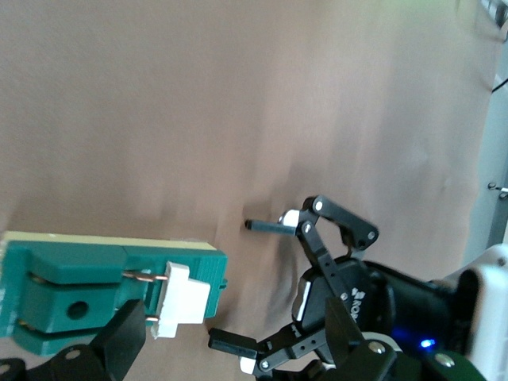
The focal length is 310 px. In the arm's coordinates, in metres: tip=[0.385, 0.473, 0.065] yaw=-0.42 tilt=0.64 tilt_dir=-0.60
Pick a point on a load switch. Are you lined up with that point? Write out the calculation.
Load switch: pixel (103, 290)
Spot straight below the gripper: (201, 274)
Error right in the image ~ -0.058 m
Error up in the image ~ 0.017 m (measured parallel to the ground, though from here the point appears below the landing spot)
Image right, in the arm's axes = (cos(yaw), sin(yaw)) = (cos(-0.42), sin(-0.42)) = (0.913, -0.408)
Image up, in the arm's axes = (-sin(yaw), cos(yaw)) = (0.408, 0.913)
Move = error right * image right + error up * image up = -0.058 * (0.913, -0.408) + 0.017 * (0.408, 0.913) = (-0.046, 0.039) m
Target = tip + move = (0.385, 0.473) + (-0.046, 0.039) = (0.339, 0.512) m
Distance to move = sqrt((-0.046)**2 + 0.039**2) = 0.060 m
Lined up (within 0.02 m)? 0.060 >= 0.02, so no
